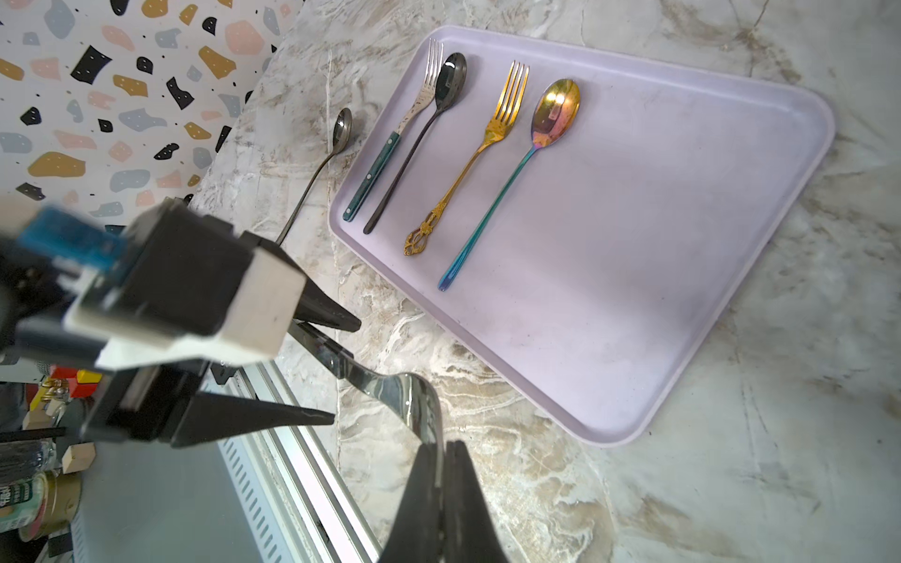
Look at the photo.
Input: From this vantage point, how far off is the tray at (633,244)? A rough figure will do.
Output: Roughly 0.25m.
